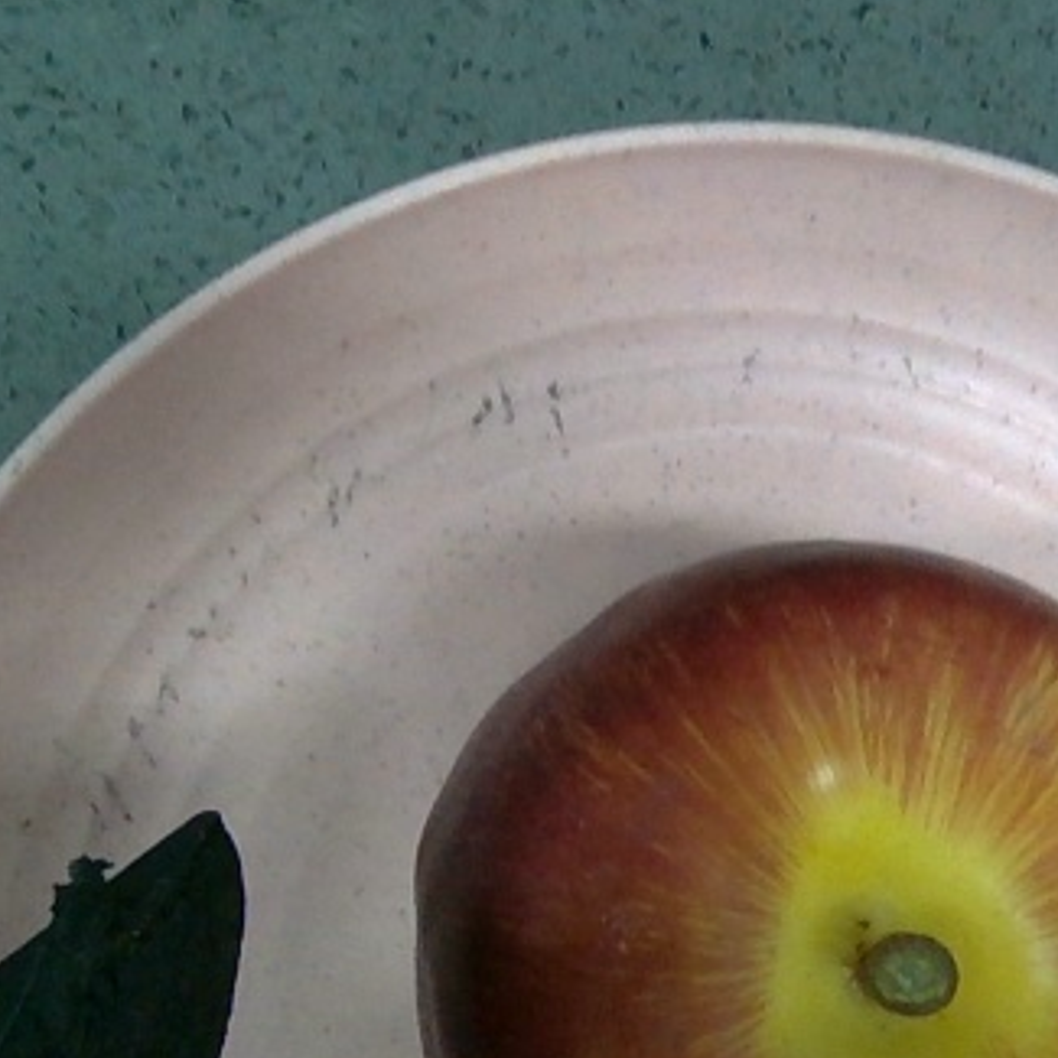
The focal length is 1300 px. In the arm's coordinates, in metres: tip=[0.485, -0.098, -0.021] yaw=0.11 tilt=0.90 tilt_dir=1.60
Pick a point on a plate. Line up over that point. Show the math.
Plate: at (568, 369)
Spot straight below the gripper: (780, 861)
Gap right in the image ≈ -0.016 m
Gap up in the image ≈ 0.071 m
Image right, in the arm's axes = (cos(yaw), sin(yaw)) = (cos(0.11), sin(0.11)) = (0.994, 0.110)
Image up, in the arm's axes = (-sin(yaw), cos(yaw)) = (-0.110, 0.994)
Move = gap right × image right + gap up × image up = -0.016 × (0.994, 0.110) + 0.071 × (-0.110, 0.994) = (-0.024, 0.069) m
Goal = tip + move = (0.485, -0.098) + (-0.024, 0.069) = (0.461, -0.029) m
Distance to move = √((-0.024)² + 0.069²) = 0.073 m
Lined up before moving (within 0.02 m)? 0.073 ≥ 0.02, so no
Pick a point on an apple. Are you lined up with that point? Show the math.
Apple: at (851, 1020)
Spot straight below the gripper: (780, 861)
Gap right in the image ≈ 0.004 m
Gap up in the image ≈ -0.011 m
Image right, in the arm's axes = (cos(yaw), sin(yaw)) = (cos(0.11), sin(0.11)) = (0.994, 0.110)
Image up, in the arm's axes = (-sin(yaw), cos(yaw)) = (-0.110, 0.994)
Move = gap right × image right + gap up × image up = 0.004 × (0.994, 0.110) + (-0.011) × (-0.110, 0.994) = (0.005, -0.010) m
Goal = tip + move = (0.485, -0.098) + (0.005, -0.010) = (0.490, -0.108) m
Distance to move = √(0.005² + (-0.010)²) = 0.011 m
Lined up (within 0.02 m)? 0.011 < 0.02, so yes
